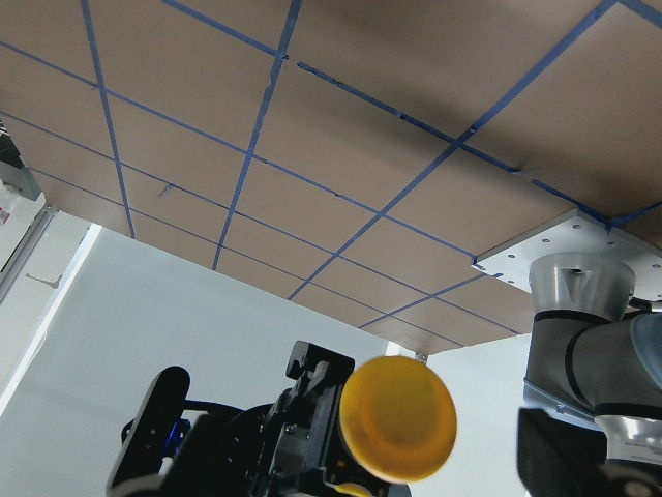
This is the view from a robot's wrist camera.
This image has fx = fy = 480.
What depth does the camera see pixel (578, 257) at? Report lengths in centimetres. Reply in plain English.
Pixel (578, 257) is at a depth of 72.0 centimetres.
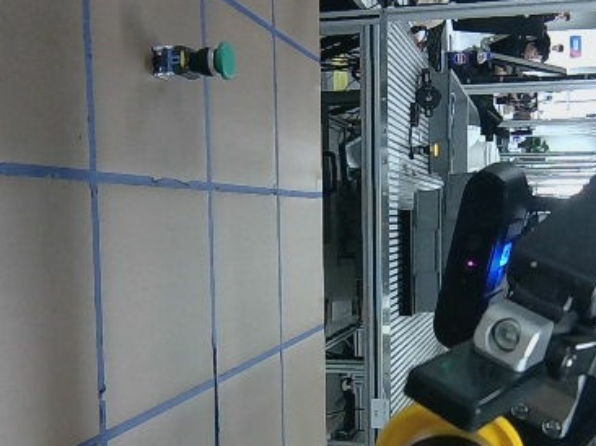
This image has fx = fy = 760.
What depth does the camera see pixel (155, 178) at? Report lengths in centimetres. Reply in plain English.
Pixel (155, 178) is at a depth of 81.9 centimetres.
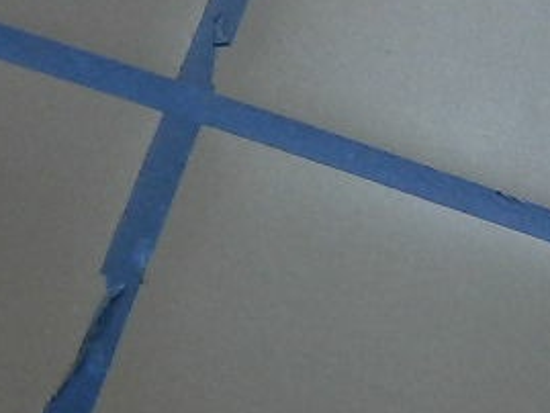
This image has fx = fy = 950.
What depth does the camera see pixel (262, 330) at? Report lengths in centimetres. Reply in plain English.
Pixel (262, 330) is at a depth of 23.5 centimetres.
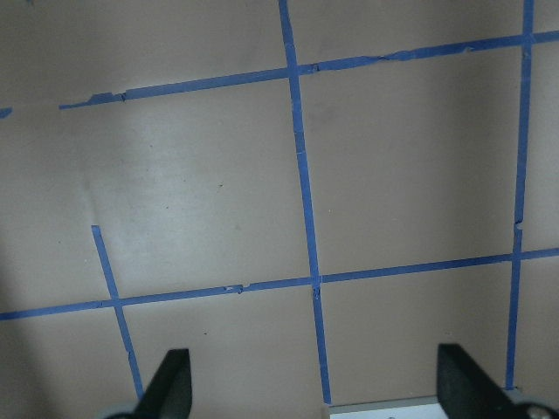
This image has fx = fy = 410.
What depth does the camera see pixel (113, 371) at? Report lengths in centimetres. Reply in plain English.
Pixel (113, 371) is at a depth of 53.9 centimetres.
